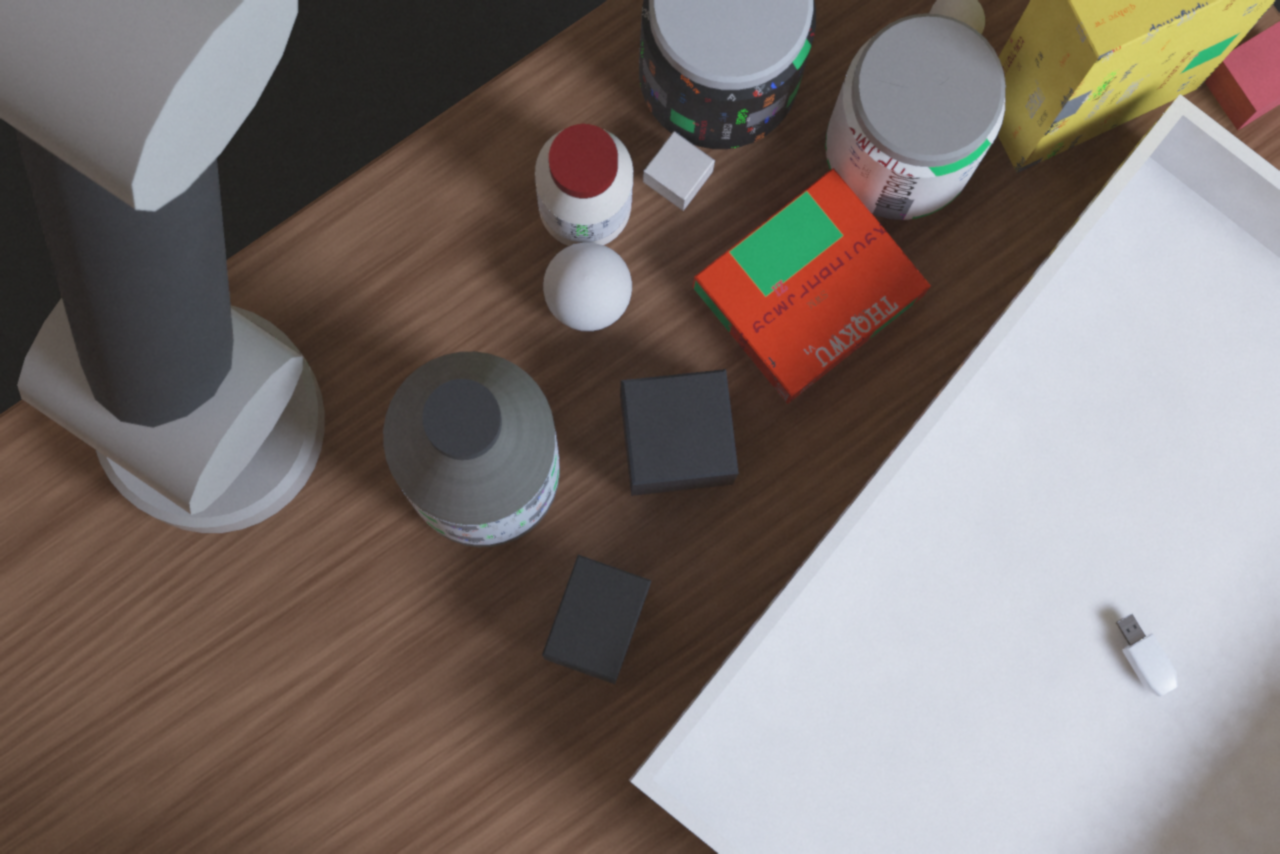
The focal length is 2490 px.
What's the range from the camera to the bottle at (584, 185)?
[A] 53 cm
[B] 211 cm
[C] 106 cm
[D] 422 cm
C
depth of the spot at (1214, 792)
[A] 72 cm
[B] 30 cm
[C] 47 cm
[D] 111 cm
D
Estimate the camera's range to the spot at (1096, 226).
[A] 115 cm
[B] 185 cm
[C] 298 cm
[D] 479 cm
A
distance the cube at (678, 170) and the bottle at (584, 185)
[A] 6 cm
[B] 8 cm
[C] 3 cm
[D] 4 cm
B
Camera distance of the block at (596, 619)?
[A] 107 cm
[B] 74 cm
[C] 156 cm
A
